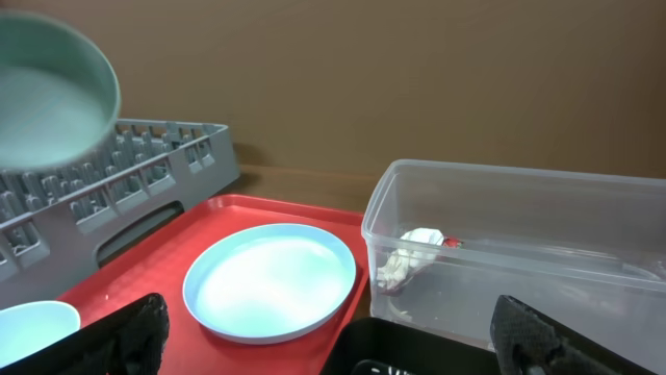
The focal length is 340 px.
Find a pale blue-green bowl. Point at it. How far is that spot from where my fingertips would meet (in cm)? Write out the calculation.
Where the fingertips would meet: pixel (329, 310), depth ≈ 9.5 cm
Pale blue-green bowl: pixel (58, 81), depth ≈ 30.6 cm
Ahead = object depth − fingertip depth = 30.6 − 9.5 = 21.1 cm
Right of the fingertips ≈ -24.8 cm
Down from the fingertips ≈ -13.1 cm
Straight-line distance = √(ahead² + right² + down²) = √(21.1² + (-24.8)² + (-13.1)²) = 35.1 cm
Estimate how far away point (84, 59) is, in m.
0.31
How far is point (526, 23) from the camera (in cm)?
47.0
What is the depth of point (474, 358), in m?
0.25
